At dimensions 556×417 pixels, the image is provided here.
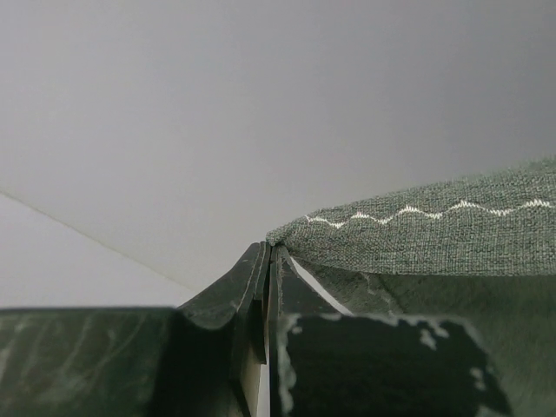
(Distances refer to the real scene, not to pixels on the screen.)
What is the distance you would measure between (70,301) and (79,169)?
0.156 meters

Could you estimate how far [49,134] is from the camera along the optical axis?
1.092 ft

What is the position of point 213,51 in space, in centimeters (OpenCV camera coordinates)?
(-5.1, -12.6, 26.2)

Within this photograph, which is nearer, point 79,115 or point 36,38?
point 36,38

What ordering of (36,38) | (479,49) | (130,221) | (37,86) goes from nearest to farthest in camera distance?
1. (479,49)
2. (36,38)
3. (37,86)
4. (130,221)

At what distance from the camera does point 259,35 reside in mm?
250

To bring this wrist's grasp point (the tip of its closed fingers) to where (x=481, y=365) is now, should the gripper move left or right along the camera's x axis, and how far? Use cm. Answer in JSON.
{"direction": "right", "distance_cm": 2.3}

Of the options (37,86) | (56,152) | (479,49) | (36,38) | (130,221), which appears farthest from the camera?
(130,221)

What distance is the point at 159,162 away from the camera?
0.347 metres

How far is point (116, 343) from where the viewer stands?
0.103ft

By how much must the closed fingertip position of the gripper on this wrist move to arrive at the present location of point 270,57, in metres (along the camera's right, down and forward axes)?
(-0.002, -0.137, 0.112)

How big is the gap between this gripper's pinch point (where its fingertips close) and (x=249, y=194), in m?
0.225

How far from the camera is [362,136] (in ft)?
1.009

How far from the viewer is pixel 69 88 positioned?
297mm

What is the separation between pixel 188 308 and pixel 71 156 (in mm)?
348

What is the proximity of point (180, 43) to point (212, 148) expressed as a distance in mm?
98

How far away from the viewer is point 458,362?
0.030 m

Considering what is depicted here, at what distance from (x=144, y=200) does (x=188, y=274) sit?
15.4 cm

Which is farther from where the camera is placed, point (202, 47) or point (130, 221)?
point (130, 221)

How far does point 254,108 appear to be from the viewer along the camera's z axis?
0.965 feet

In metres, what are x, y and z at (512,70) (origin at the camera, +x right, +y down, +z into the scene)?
(0.184, -0.112, 0.261)

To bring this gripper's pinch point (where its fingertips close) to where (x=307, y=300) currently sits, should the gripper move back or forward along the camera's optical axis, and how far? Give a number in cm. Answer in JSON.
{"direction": "back", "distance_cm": 6.7}

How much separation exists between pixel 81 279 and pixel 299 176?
0.970 feet

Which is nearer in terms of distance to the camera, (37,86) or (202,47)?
(202,47)

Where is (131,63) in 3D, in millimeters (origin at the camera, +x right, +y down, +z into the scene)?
(-121, -122, 275)

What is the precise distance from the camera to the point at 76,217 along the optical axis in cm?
41.8

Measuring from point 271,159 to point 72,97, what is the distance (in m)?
0.189
